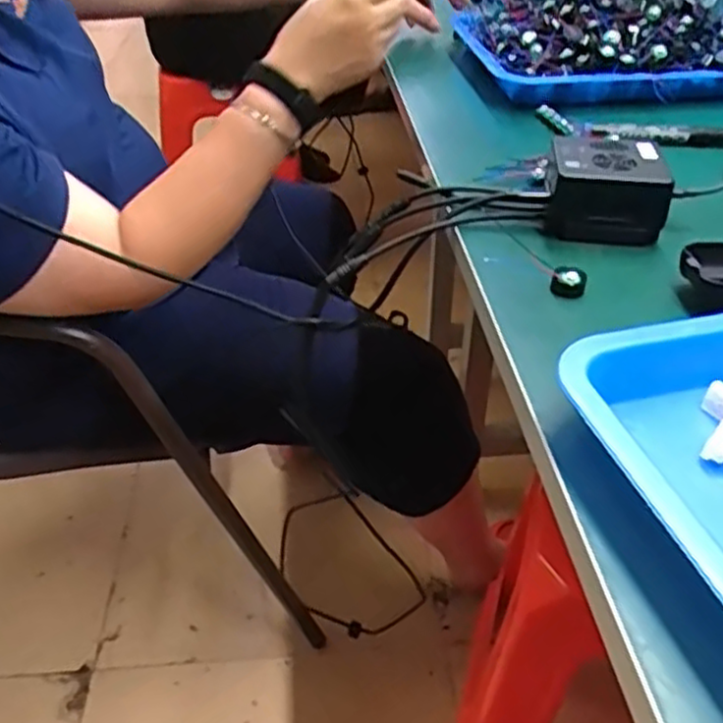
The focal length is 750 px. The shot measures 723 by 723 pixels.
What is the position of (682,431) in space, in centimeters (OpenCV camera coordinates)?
(15.6, 3.4, 36.2)

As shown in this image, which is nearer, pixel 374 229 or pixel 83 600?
pixel 374 229

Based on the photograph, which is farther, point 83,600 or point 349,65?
point 83,600

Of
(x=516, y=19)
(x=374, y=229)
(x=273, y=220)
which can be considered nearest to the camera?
(x=374, y=229)

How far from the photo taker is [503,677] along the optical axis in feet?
2.298

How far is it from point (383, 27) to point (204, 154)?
0.185 m

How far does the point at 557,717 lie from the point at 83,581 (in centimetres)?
83.8

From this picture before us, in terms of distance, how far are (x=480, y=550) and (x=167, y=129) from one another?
57.77 inches

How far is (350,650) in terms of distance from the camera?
1112 mm

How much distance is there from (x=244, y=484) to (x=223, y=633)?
355 millimetres

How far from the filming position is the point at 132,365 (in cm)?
78.2

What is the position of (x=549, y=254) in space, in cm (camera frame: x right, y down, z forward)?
(13.0, -7.4, 51.5)

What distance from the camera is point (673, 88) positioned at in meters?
0.742

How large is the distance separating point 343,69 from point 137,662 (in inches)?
35.54

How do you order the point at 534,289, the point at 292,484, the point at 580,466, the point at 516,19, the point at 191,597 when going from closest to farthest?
the point at 580,466
the point at 534,289
the point at 516,19
the point at 191,597
the point at 292,484

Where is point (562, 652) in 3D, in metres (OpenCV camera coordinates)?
(0.177, 0.257, 0.658)

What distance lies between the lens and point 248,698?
3.406 feet

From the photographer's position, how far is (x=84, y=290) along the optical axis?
64.6cm

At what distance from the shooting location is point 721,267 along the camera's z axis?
47.0 cm

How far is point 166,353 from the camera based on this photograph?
2.762 feet

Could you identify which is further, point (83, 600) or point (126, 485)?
point (126, 485)

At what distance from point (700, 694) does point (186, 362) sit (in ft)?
2.195

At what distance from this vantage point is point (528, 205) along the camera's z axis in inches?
21.29
